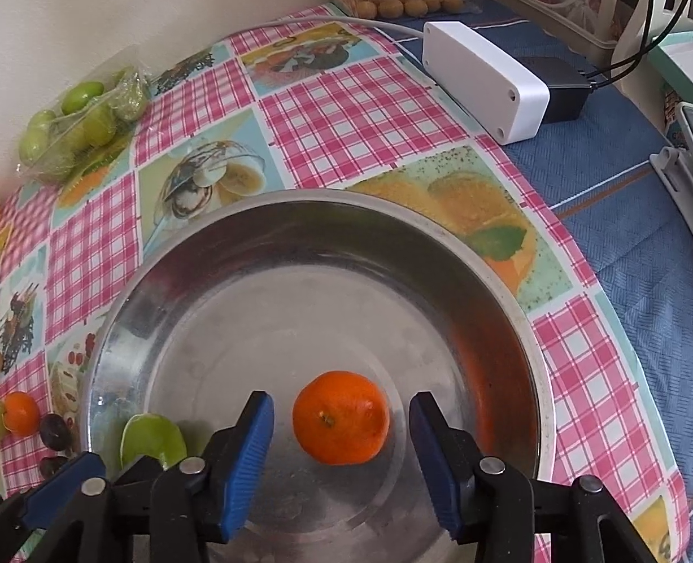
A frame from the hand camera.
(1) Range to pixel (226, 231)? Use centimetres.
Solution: Roughly 17.8 centimetres.
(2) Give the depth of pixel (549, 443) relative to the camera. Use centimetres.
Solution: About 10.6 centimetres.
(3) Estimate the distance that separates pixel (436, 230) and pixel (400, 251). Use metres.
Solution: About 0.021 metres, straight-line.
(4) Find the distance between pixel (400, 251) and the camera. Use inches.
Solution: Estimated at 6.5 inches.
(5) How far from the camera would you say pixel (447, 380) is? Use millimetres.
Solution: 152 millimetres.
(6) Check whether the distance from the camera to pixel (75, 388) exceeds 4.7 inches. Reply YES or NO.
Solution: YES
